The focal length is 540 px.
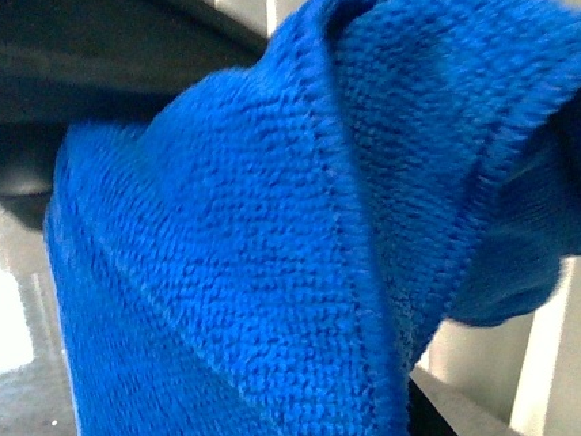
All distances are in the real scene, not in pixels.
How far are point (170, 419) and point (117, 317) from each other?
0.022m

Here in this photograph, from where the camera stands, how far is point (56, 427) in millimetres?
532

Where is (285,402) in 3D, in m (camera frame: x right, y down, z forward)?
(-0.001, 0.024, 0.069)

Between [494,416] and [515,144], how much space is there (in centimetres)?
57.6

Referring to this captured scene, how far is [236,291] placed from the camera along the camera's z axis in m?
0.076

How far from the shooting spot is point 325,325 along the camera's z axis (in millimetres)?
68

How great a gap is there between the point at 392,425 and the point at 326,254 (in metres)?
0.023

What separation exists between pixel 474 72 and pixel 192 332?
5.4cm

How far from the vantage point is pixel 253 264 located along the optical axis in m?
0.074

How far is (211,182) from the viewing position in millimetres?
79

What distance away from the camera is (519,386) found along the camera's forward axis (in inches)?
21.11

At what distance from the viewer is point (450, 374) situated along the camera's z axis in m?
0.613

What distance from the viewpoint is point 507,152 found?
0.074 meters

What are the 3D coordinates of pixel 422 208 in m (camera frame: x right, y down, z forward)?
(0.020, -0.001, 0.080)

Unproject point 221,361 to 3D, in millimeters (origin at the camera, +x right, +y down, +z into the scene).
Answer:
(-9, 20, 74)

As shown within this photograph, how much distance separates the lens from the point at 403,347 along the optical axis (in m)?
0.072

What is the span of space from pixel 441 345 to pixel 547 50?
0.582 meters

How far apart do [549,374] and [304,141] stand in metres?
0.498
